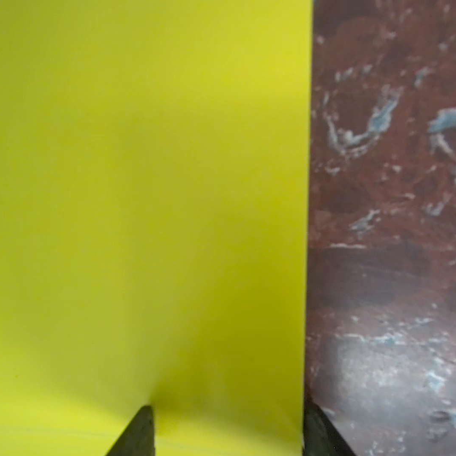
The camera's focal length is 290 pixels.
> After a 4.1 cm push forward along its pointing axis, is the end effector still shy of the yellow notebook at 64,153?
No
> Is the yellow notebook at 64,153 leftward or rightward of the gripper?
Left
